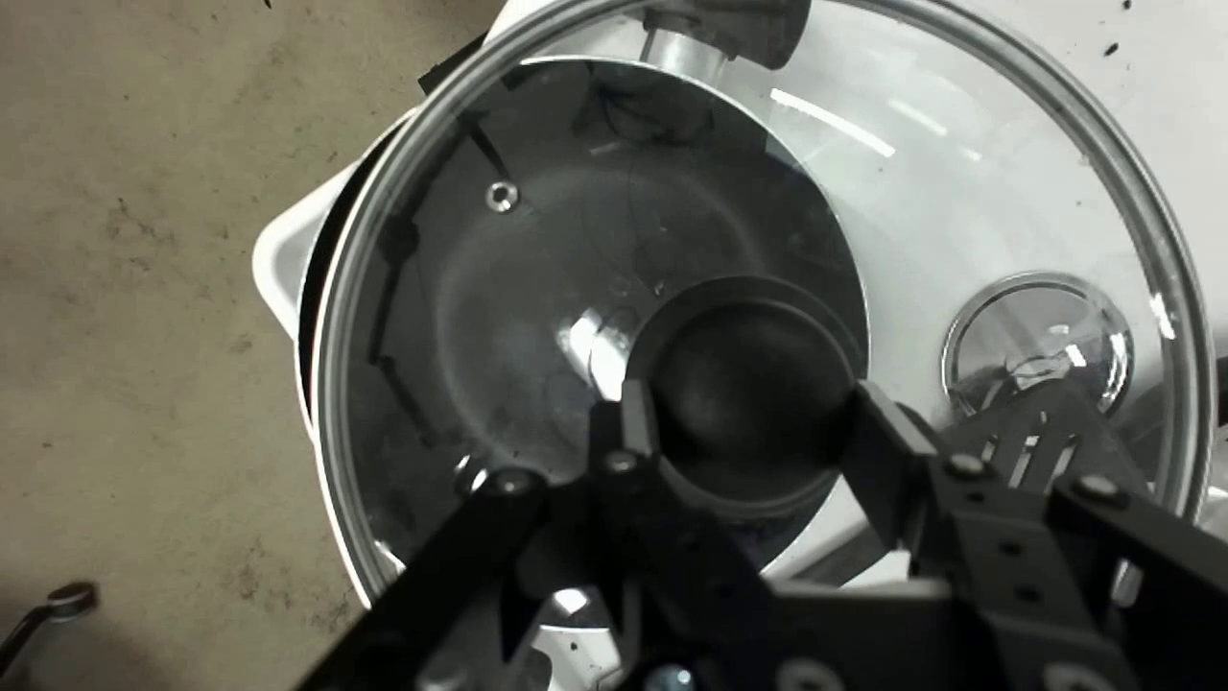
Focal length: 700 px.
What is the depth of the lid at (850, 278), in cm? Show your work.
True span ≈ 24.8 cm
Opposite edges: (323, 306), (1186, 261)
Apparent span = √((1186 - 323)² + (306 - 261)²) = 864 px
Depth = focal length × true span / apparent span = 700 × 24.8 / 864 = 20.1 cm
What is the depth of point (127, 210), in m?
1.173
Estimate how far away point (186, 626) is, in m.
1.288
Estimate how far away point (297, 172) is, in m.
1.143
